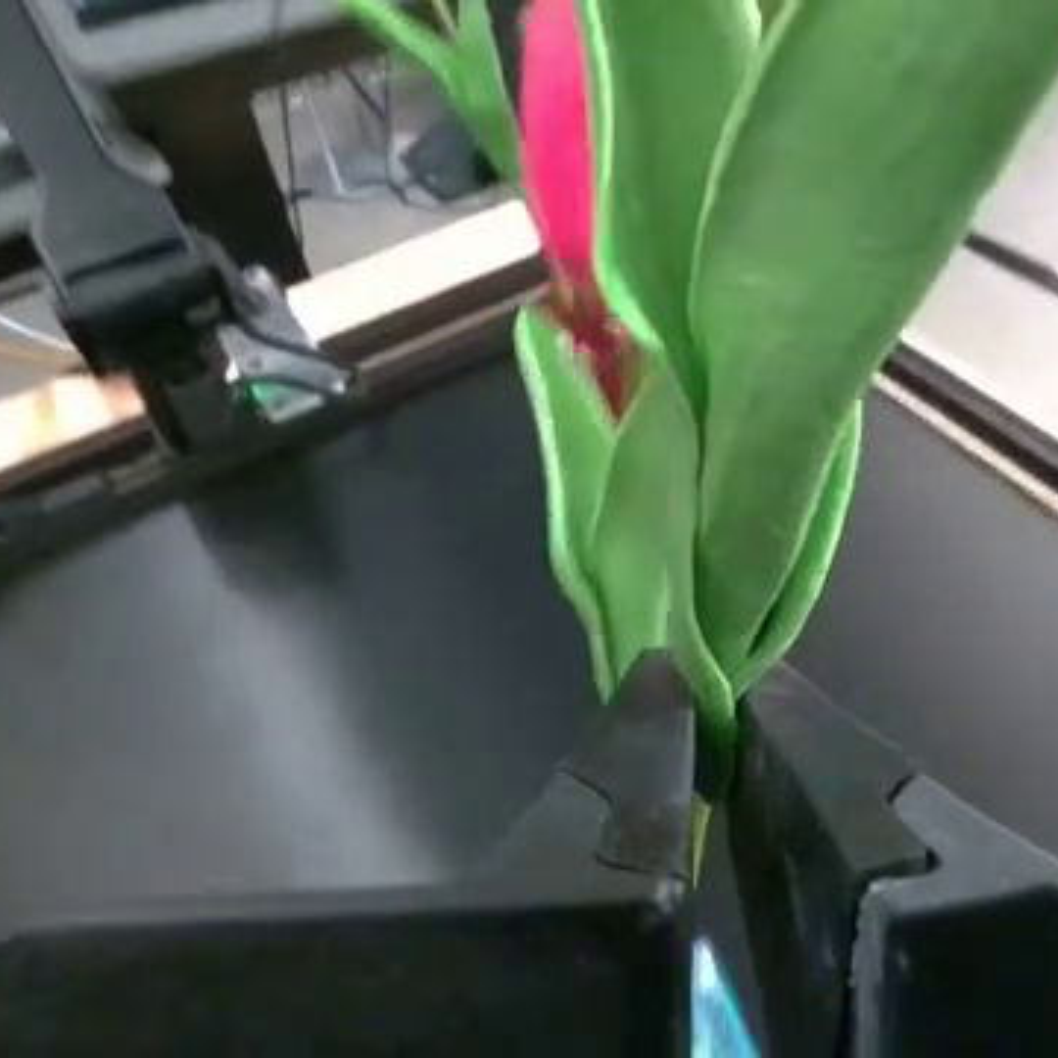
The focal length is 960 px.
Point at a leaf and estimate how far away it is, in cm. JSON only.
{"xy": [891, 98], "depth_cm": 7.0}
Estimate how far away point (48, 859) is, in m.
0.420
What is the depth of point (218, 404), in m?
0.575
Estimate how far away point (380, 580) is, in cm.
52.2
